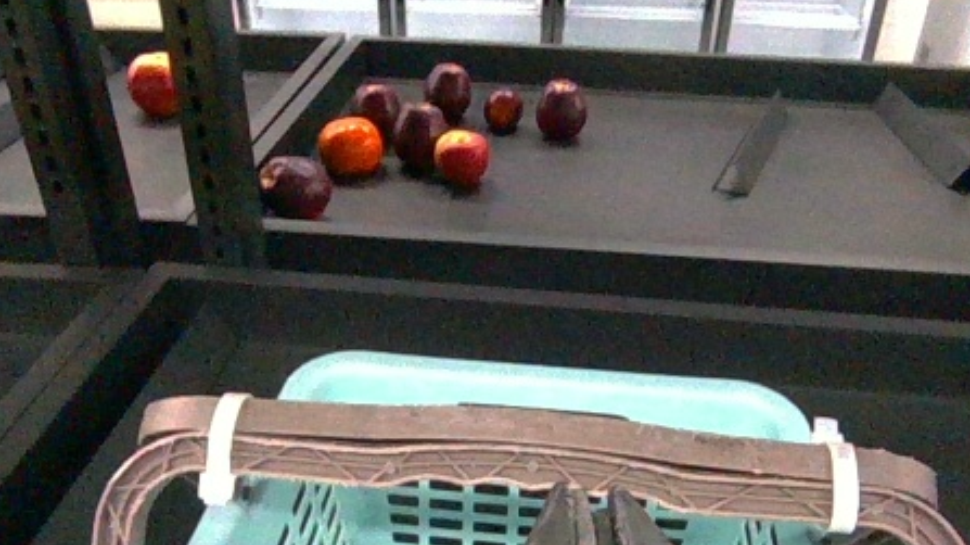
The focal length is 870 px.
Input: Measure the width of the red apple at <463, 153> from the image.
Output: 7.3 centimeters
